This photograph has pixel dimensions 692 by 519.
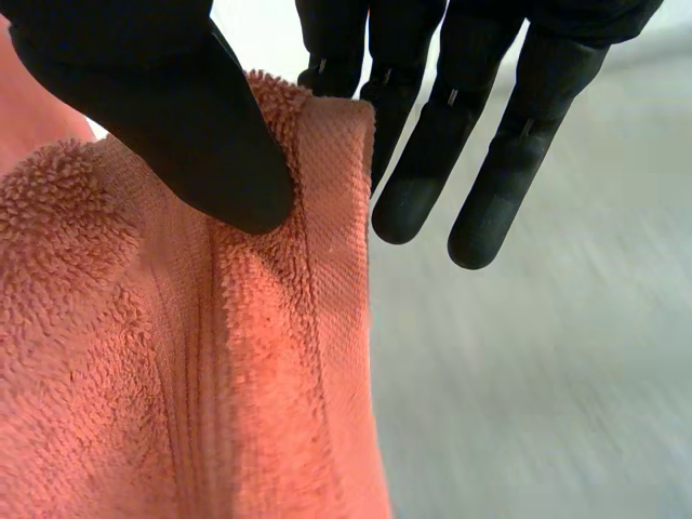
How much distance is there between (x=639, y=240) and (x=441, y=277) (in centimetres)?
28.1

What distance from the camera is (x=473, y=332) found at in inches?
23.01

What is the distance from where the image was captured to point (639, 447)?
1.561 feet

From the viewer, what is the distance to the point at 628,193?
0.64 meters

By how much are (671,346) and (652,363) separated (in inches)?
1.37

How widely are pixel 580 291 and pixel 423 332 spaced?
8.71 inches

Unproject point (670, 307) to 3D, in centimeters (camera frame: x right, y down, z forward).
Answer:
(42.4, 6.7, 54.4)

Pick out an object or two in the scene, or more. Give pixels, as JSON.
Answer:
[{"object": "towel", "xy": [184, 389]}]

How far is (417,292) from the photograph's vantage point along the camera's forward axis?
63.3 cm

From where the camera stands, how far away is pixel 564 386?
52.4 cm

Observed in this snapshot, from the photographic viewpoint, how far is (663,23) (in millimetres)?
762

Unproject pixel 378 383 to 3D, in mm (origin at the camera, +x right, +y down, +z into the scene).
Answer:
(50, 172, 576)

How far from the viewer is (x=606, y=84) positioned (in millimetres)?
763

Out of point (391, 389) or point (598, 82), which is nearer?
point (391, 389)

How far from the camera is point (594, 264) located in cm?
59.6

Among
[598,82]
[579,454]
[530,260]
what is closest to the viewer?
[579,454]

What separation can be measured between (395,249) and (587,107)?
43.4cm
